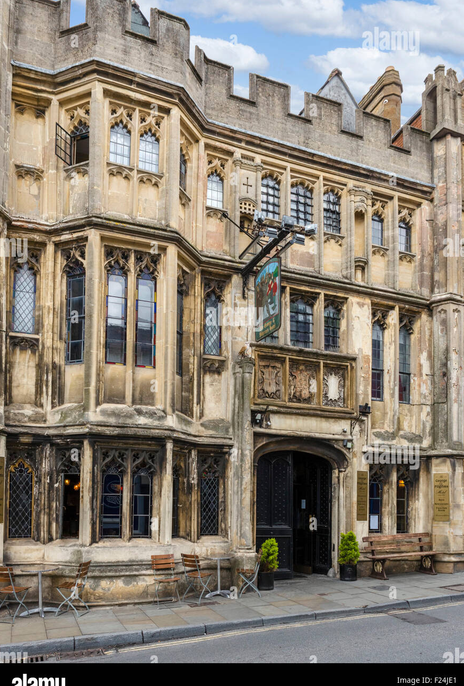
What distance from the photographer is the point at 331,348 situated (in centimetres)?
1782

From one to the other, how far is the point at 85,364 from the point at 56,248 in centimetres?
269

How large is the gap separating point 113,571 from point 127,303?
17.1ft

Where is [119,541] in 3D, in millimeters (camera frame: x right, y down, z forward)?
(-2150, 3804, 13262)

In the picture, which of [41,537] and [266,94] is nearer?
[41,537]

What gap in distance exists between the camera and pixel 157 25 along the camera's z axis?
1505 cm

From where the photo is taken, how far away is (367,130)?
62.0ft

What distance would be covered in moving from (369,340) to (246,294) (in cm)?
383

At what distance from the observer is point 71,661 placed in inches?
377

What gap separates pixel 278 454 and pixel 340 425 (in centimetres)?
178

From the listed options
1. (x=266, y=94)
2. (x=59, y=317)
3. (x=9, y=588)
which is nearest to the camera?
(x=9, y=588)

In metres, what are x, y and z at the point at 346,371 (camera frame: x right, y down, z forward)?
(2.86, 0.71, 17.38)

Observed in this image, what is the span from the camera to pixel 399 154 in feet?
63.4

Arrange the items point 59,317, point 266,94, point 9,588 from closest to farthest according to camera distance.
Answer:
point 9,588 → point 59,317 → point 266,94

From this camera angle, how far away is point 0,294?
13147 millimetres

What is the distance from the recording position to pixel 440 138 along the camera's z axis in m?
19.7

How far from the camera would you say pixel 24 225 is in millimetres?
14090

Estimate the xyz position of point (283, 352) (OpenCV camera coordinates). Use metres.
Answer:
(1.21, 0.22, 16.29)

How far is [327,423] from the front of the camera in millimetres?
16822

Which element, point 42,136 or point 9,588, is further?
point 42,136

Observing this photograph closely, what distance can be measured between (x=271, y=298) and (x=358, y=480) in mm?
5432

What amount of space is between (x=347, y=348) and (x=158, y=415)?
5.92 m

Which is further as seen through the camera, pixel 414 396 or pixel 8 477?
pixel 414 396
